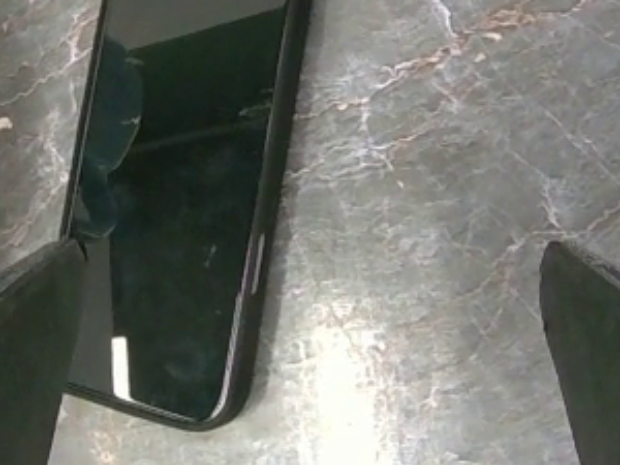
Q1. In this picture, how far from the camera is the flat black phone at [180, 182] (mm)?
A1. Maybe 257 millimetres.

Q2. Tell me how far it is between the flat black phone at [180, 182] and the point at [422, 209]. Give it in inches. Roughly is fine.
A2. Just about 3 inches.

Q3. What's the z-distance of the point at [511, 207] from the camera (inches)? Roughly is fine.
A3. Roughly 9 inches.

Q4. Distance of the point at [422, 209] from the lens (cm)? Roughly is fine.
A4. The camera is 24 centimetres from the point at [422, 209].

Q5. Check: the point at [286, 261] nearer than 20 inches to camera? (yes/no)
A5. Yes.

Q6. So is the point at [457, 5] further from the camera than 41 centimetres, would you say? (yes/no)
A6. No.

